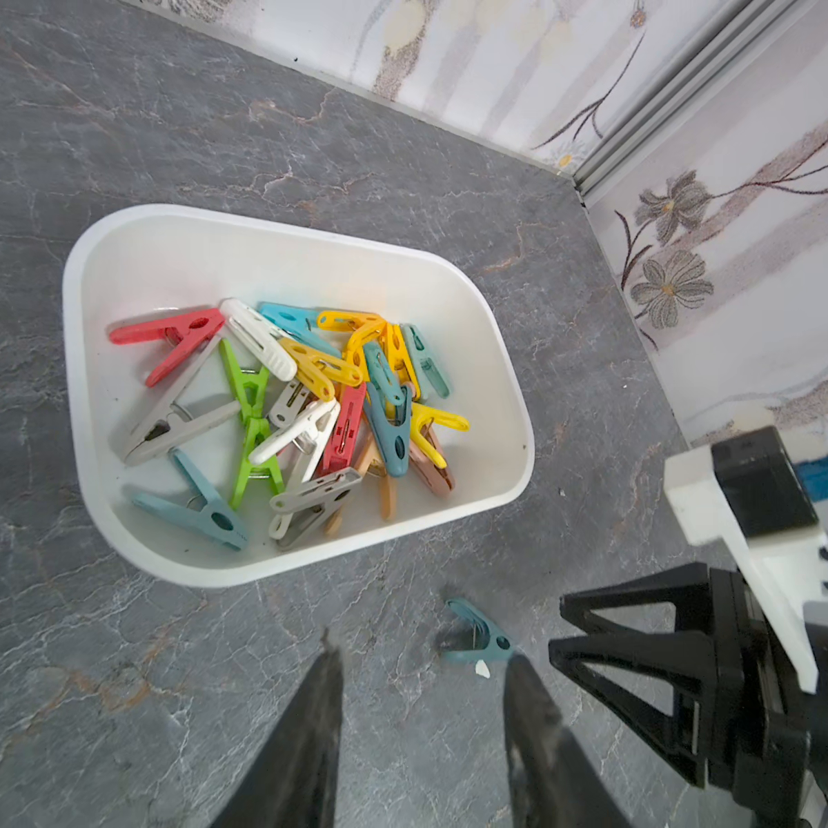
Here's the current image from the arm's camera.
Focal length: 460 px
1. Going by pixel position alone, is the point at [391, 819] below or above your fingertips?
below
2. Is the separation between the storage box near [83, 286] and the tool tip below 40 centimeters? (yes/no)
yes
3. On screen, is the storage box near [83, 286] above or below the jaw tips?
above
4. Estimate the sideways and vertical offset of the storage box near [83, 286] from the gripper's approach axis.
13.4 centimeters left, then 4.6 centimeters up
